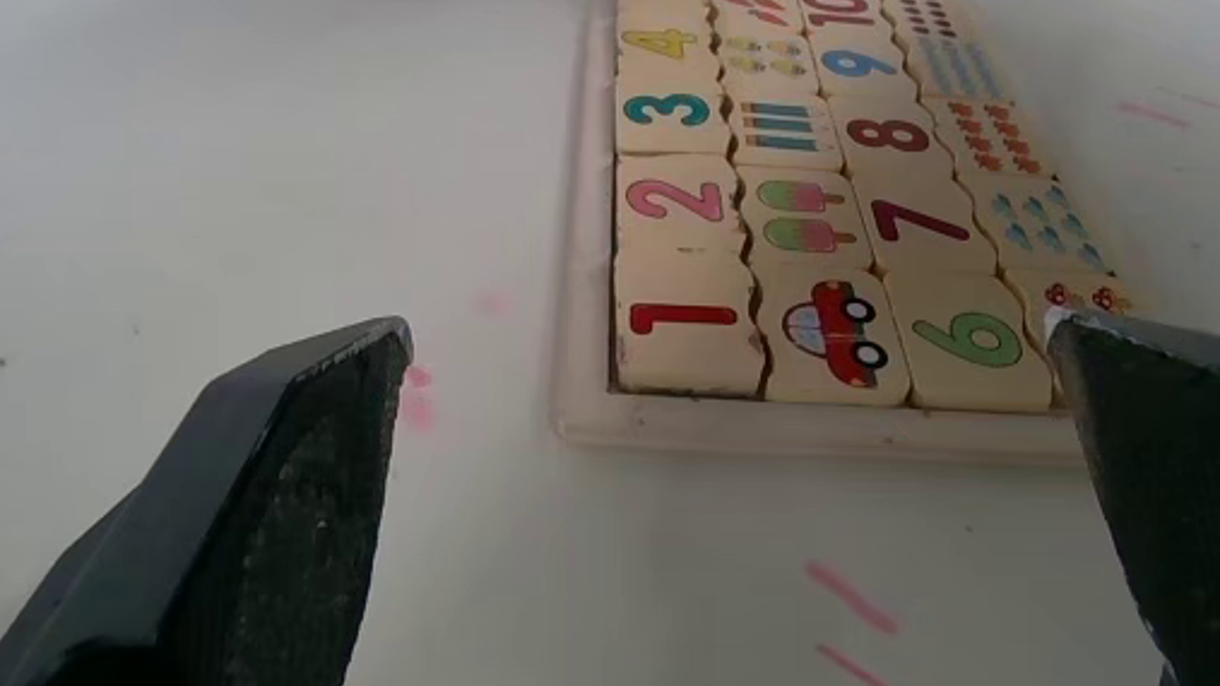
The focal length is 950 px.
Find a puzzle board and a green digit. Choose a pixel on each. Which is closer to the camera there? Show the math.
Puzzle board: pixel (826, 234), depth ≈ 20.9 cm
Green digit: pixel (961, 338), depth ≈ 18.7 cm
Comparison: 18.7 < 20.9
Closer: green digit
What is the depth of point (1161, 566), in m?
0.081
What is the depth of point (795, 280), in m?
0.196
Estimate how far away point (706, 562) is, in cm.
15.0
